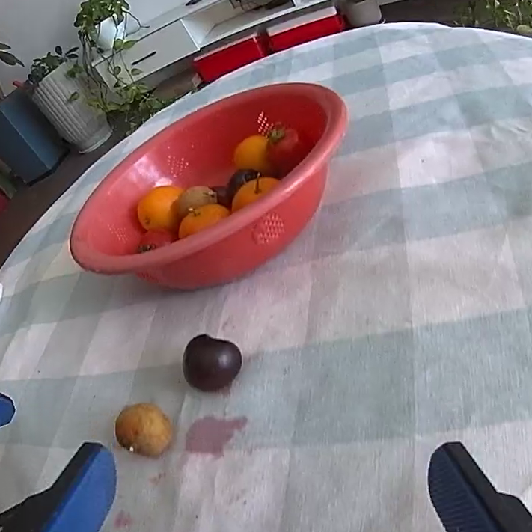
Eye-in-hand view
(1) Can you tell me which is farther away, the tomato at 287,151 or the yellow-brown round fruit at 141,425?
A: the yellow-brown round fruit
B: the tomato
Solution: B
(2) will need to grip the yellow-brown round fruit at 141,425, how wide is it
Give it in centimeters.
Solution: 2.9cm
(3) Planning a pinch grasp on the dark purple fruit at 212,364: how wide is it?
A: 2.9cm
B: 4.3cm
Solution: A
